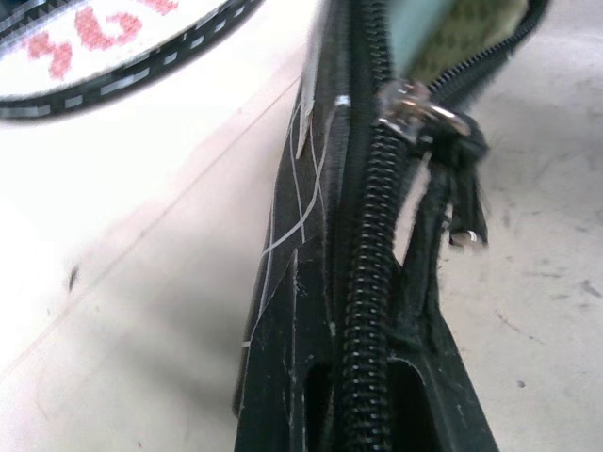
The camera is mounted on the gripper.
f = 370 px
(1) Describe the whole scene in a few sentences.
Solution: A black fabric item with a dark coiled zipper stands on a pale, marked surface, with stray light-coloured threads clinging to its side. Its zipper is partly open near the top, where something greenish shows. In the upper left corner is part of a white item with red markings and a black edge with pale stitching.
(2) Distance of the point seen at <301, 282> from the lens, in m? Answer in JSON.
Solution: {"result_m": 0.068}
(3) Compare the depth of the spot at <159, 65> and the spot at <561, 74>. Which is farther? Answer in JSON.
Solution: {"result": "spot at <159, 65>"}
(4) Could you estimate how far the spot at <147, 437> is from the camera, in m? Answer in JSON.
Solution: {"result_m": 0.140}
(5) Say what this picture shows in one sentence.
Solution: A close-up of a black zippered fabric item, partly unzipped and with loose pale threads on it, on a scuffed whitish surface.
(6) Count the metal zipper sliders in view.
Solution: One
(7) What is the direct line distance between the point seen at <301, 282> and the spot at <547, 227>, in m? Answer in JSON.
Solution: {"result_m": 0.137}
